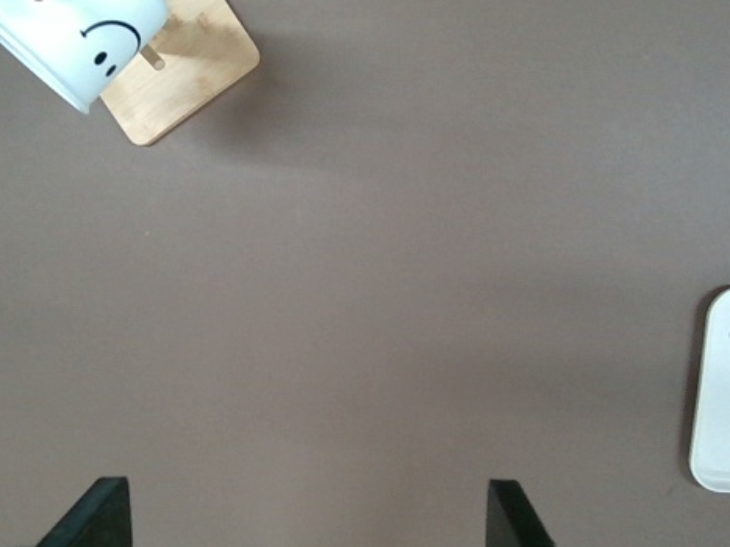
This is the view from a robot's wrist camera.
1. Figure out whether pixel (x=69, y=94) or pixel (x=71, y=536) is nearer the camera.
Should be pixel (x=71, y=536).
2. How far does the camera sit from the cup at (x=78, y=13)?
About 336 mm from the camera.
3. the camera and pixel (x=274, y=346) less than 840 mm apart? Answer yes or no.
Yes
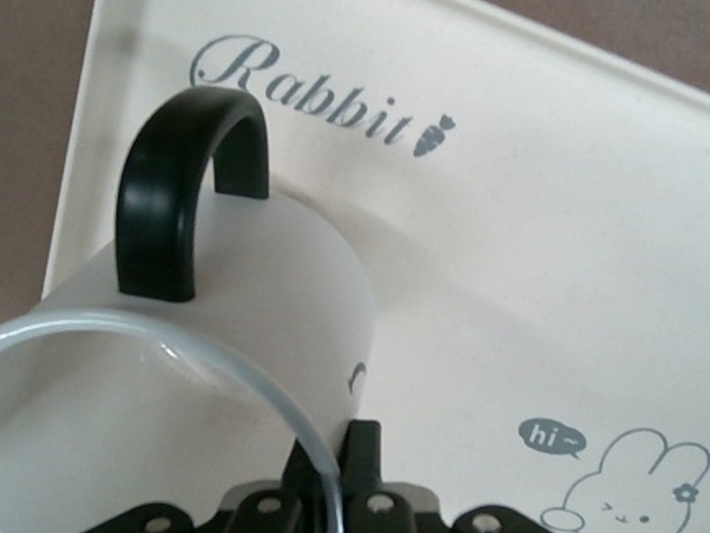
4. Figure out whether the white cup at (x=177, y=379) or pixel (x=76, y=299) is nearer the camera.
Should be pixel (x=76, y=299).
5. How far does the camera sit from pixel (x=400, y=374)?
About 247 mm from the camera.
6. the camera and pixel (x=594, y=238) less than 420 mm apart? Answer yes or no.
Yes
